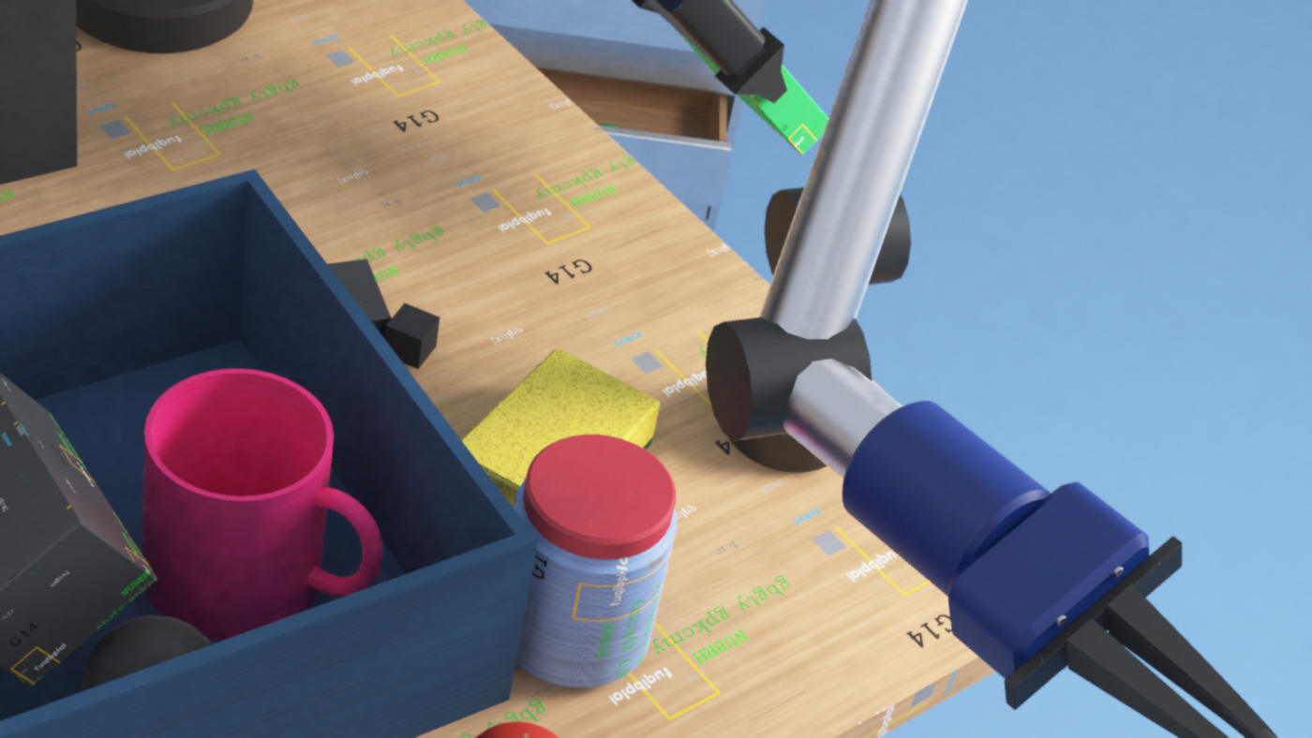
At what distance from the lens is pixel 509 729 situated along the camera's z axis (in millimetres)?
1159

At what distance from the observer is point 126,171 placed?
4.893ft

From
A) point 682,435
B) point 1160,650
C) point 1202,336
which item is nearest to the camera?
point 1160,650

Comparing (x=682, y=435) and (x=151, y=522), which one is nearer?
(x=151, y=522)

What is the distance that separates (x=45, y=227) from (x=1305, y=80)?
251.8 cm

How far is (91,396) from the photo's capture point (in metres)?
1.34

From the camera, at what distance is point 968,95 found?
3283mm

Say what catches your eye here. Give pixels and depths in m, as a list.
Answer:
- mug (243, 539): 1.184 m

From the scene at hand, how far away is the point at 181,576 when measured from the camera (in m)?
1.21

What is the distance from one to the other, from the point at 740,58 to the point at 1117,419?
5.218ft

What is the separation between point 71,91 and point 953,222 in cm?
188.3

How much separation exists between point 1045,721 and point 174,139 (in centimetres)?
130.1

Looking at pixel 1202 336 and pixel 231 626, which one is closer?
pixel 231 626

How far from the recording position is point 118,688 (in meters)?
1.06

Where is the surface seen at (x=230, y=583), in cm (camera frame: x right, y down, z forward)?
(-21.0, 10.6, 120.5)

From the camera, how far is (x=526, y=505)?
3.924ft

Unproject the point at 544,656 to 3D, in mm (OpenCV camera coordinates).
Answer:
(-56, 145, 1233)

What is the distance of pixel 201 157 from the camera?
1.51m
